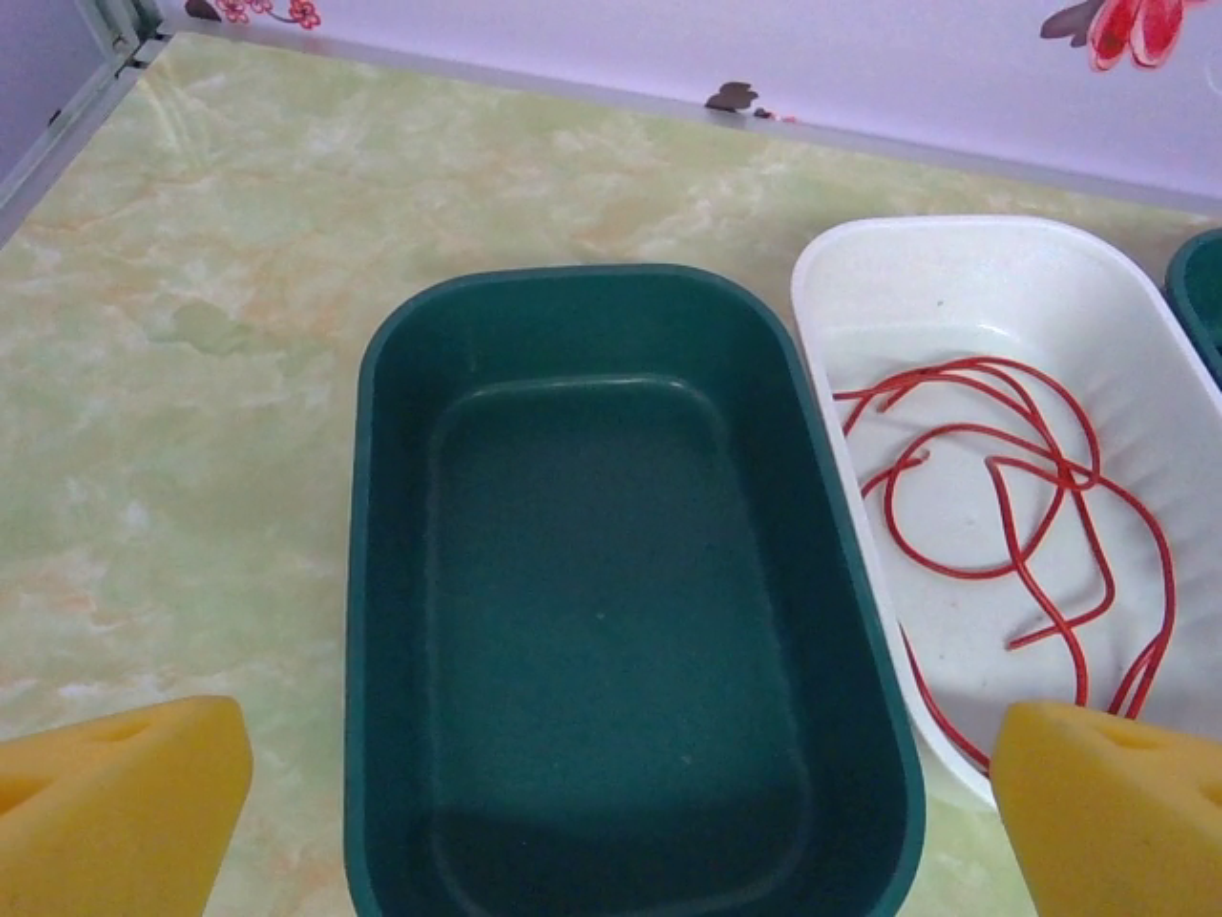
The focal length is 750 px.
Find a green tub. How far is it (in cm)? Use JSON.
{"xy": [373, 574], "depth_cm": 24.1}
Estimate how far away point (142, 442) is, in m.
0.324
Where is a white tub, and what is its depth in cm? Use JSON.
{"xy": [993, 234], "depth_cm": 33.8}
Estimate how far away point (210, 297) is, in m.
0.364
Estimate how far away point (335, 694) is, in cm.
27.9
